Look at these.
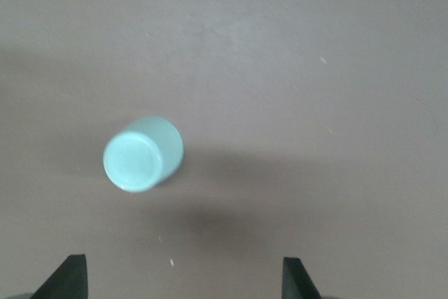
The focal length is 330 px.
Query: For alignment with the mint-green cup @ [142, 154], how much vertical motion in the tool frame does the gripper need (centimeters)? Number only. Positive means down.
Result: -3.4
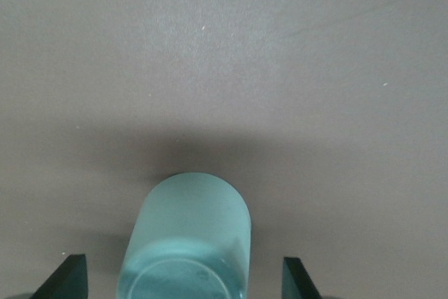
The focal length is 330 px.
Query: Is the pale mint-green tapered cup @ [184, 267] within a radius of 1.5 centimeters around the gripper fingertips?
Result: no
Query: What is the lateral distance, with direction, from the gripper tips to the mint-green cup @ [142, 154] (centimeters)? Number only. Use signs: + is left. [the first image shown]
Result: 4.9
